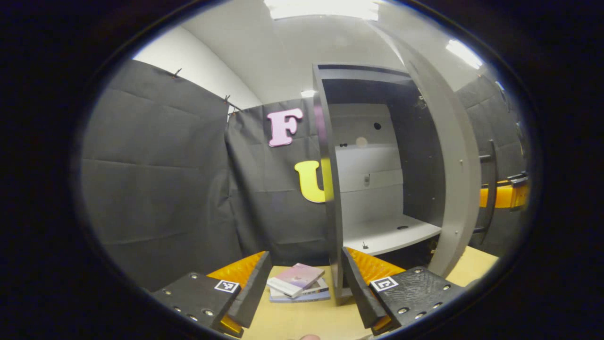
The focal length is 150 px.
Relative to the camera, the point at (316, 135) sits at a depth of 1.074m.
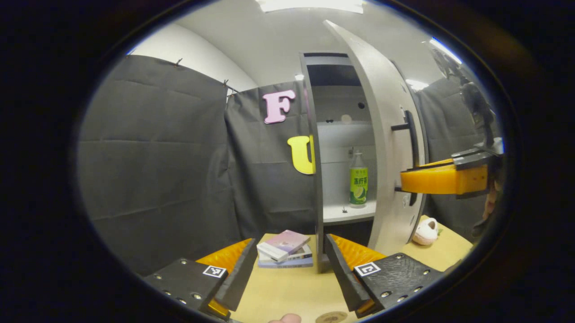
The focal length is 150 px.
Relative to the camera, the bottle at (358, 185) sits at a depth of 0.439m.
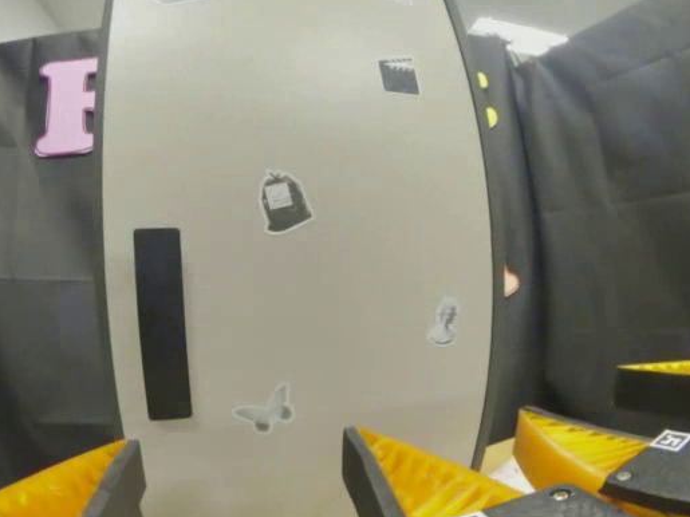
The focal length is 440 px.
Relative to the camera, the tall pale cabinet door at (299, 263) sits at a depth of 0.371m.
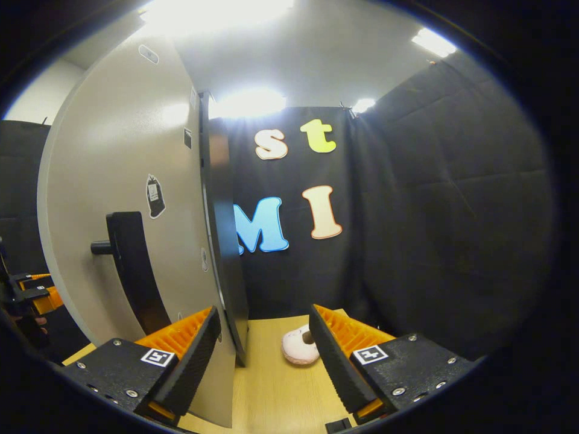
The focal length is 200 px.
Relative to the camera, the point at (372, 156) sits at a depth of 0.947m.
